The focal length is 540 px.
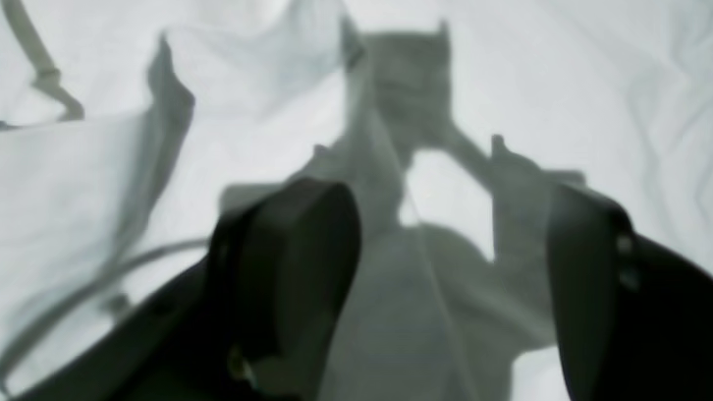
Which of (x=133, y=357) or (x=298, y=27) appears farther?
(x=298, y=27)

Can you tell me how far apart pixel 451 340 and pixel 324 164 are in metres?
0.077

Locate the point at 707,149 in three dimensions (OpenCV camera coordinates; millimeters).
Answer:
(141, -21, 200)

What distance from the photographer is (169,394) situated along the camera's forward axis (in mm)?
73

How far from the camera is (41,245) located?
175mm

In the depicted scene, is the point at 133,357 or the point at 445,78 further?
the point at 445,78

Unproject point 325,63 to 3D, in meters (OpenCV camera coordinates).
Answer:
(-0.009, -0.045, 0.186)

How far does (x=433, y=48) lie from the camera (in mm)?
192

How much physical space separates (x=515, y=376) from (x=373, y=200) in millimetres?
86

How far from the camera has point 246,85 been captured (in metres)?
0.183

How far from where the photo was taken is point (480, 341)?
0.633 ft

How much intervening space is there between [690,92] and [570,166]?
59 mm

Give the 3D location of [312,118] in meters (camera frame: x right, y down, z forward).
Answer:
(-0.014, -0.027, 0.187)

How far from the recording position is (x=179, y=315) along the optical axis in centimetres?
7.8

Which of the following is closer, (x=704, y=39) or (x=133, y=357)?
(x=133, y=357)

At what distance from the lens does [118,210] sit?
0.178 metres

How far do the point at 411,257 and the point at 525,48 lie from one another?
0.089 meters

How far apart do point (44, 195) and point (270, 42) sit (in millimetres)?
82

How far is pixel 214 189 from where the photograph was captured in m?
0.182

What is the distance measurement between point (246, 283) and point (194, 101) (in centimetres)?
11.2

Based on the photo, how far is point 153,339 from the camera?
2.91 inches
